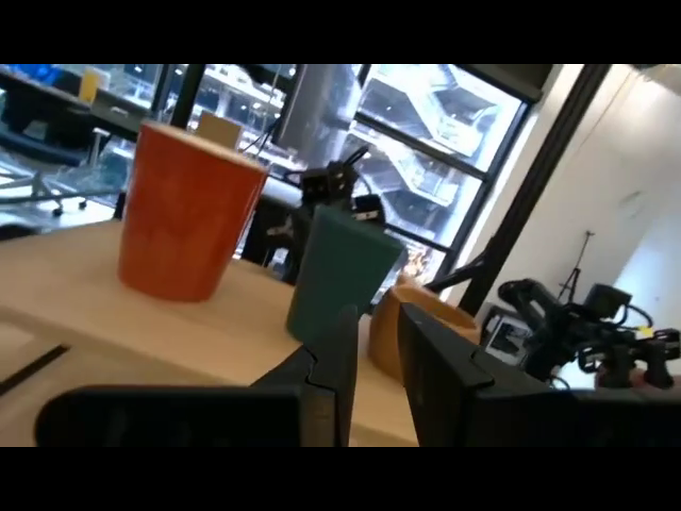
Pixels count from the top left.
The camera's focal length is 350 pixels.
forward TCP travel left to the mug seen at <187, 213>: 5.5 inches
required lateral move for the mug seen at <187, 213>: left
